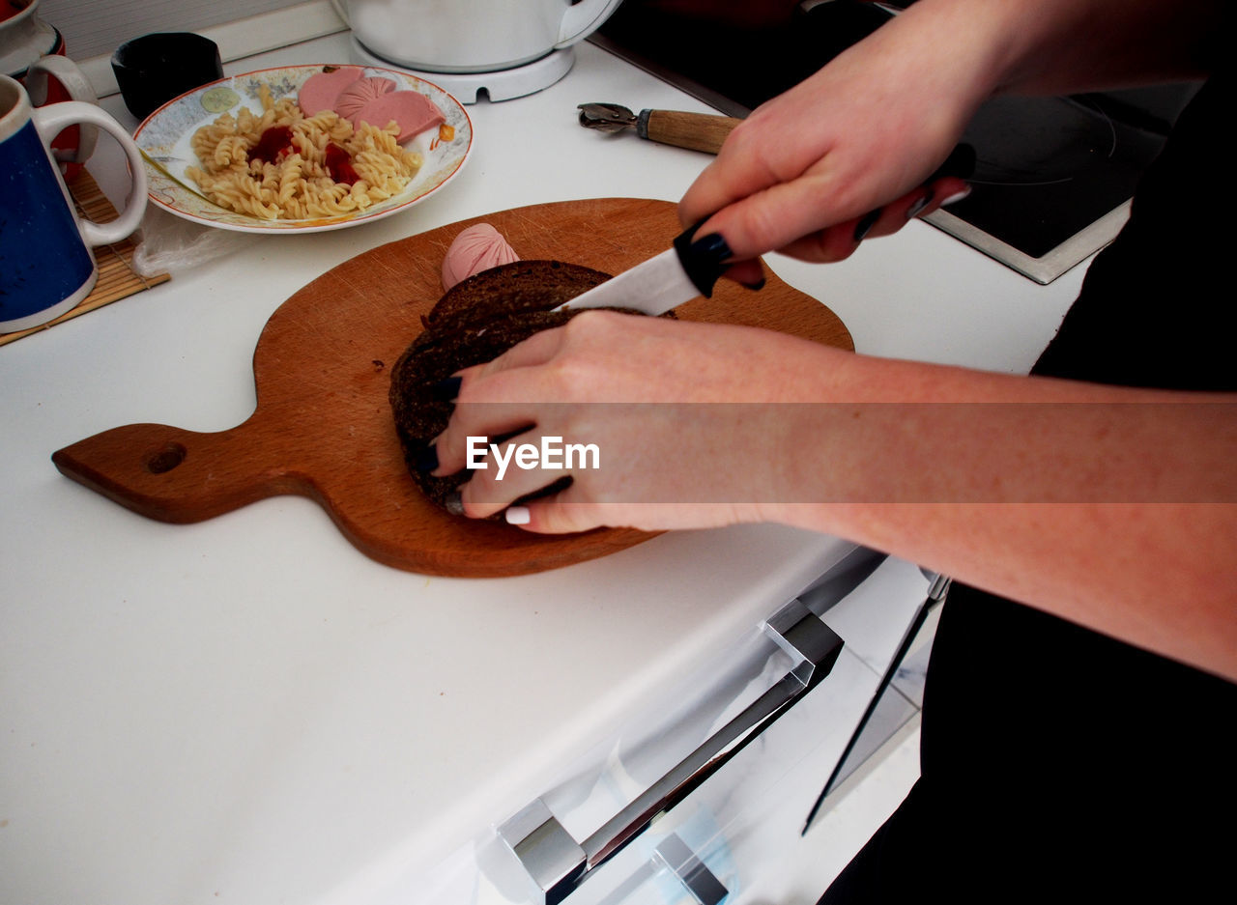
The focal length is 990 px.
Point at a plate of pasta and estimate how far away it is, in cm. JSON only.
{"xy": [302, 147], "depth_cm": 66.0}
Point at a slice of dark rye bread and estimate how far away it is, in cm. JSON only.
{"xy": [474, 343], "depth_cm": 51.7}
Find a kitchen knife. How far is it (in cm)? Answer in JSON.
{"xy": [698, 266], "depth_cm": 48.0}
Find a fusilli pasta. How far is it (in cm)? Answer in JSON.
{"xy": [297, 162], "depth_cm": 64.4}
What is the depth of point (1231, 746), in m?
0.392
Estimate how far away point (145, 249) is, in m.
0.634
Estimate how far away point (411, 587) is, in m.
0.485
